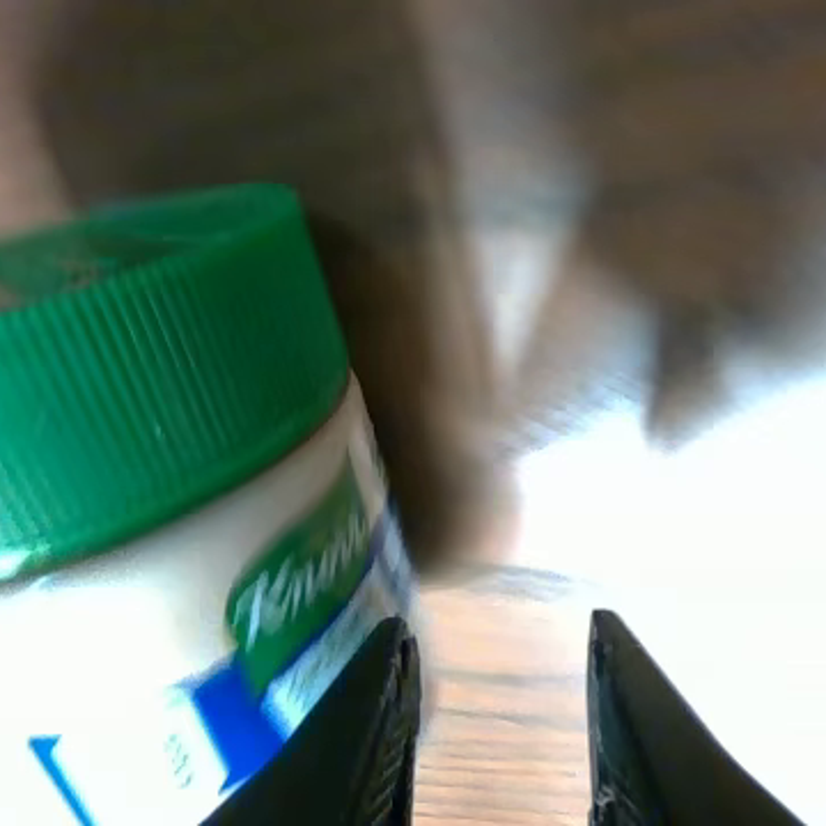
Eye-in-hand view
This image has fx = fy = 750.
Query: If the camera image were mistakenly flipped horizontally, would the green ribbed lid appear to the left or right of the gripper?
Result: right
Query: If this photo were printed on thin paper and viewed from the front, which side would the green ribbed lid be on, right or left?
Result: left
Query: If the jar were shoved to the left across the picture, would it head toward the edge or the middle?
Result: the edge
